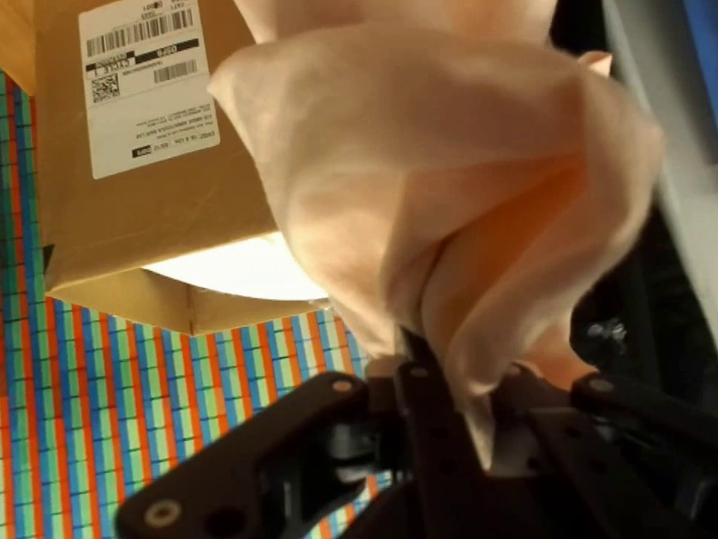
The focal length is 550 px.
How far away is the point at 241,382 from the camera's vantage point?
827 mm

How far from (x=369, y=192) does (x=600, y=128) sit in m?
0.057

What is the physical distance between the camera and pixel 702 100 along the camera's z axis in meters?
1.107

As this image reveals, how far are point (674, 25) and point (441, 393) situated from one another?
4.228ft

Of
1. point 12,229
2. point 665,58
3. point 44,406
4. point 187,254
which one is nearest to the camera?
point 187,254

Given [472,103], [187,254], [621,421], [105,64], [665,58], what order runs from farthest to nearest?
1. [665,58]
2. [105,64]
3. [187,254]
4. [472,103]
5. [621,421]

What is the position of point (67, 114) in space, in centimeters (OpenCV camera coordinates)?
(-23.2, -12.3, 42.7)

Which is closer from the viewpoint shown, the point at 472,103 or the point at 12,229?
the point at 472,103

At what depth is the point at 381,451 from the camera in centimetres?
12.4

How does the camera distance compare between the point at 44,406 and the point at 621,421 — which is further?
the point at 44,406

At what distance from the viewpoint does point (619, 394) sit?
0.391 ft

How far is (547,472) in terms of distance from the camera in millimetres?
94

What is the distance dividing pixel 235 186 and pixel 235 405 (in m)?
0.510

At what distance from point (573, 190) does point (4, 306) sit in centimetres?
95.0

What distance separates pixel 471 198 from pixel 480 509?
3.21 inches

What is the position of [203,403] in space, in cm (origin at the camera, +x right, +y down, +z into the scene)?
(-23.6, 20.3, 81.9)

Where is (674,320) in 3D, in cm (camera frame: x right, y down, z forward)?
(40.2, 6.5, 71.8)

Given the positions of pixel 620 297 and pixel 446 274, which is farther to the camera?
pixel 620 297

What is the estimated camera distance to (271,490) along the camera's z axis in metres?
0.095

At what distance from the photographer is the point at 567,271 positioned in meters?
0.131

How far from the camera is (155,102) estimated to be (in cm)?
41.6

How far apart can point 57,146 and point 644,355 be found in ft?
2.179

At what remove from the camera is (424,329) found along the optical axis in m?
0.146
